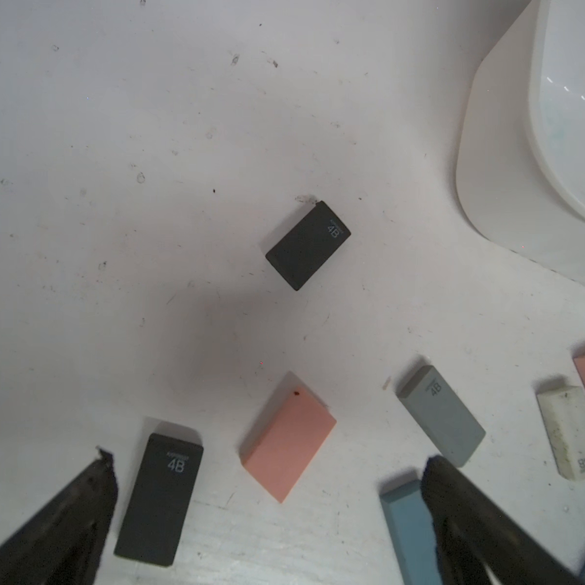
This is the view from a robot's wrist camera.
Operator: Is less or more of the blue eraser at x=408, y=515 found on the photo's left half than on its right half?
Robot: less
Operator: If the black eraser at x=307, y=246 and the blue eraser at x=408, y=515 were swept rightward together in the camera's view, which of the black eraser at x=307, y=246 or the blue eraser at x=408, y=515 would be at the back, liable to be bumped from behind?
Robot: the black eraser
